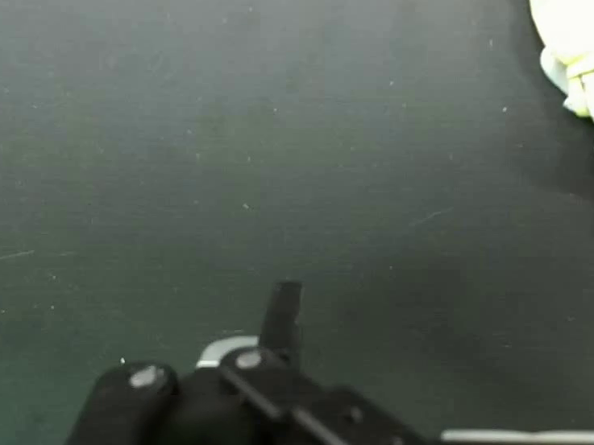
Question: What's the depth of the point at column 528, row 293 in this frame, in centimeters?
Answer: Estimated at 21.4 centimeters.

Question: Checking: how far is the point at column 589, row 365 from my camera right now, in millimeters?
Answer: 214 millimeters.

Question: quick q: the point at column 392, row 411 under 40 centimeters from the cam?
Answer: Yes

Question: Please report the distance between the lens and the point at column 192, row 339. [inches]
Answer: Roughly 10.6 inches.

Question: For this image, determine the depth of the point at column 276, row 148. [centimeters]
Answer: The camera is 23.0 centimeters from the point at column 276, row 148.

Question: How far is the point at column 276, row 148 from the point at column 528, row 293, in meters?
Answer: It's about 0.110 meters.

